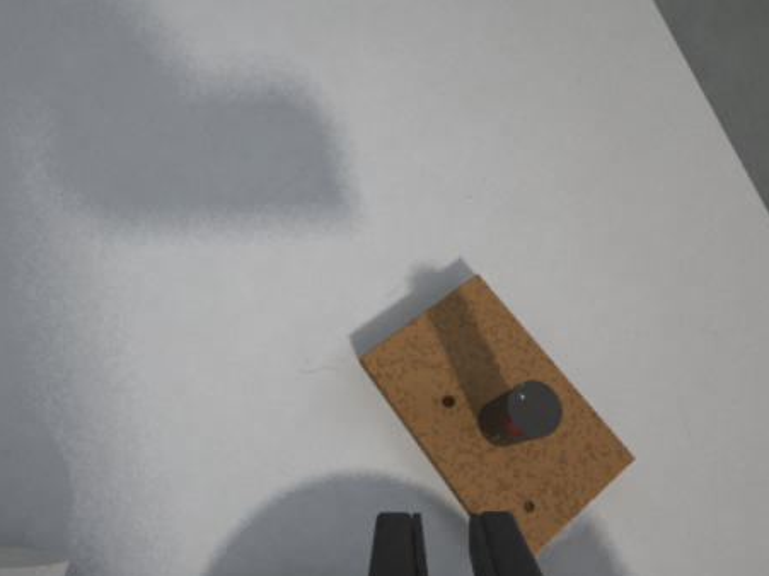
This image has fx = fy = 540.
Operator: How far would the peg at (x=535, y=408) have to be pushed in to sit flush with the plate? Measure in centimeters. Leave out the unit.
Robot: 5
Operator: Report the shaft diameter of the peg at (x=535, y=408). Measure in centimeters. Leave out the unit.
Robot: 2
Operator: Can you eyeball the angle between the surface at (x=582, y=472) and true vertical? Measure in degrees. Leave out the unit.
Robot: 90
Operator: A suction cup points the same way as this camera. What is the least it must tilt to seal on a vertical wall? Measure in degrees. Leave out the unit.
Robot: 70
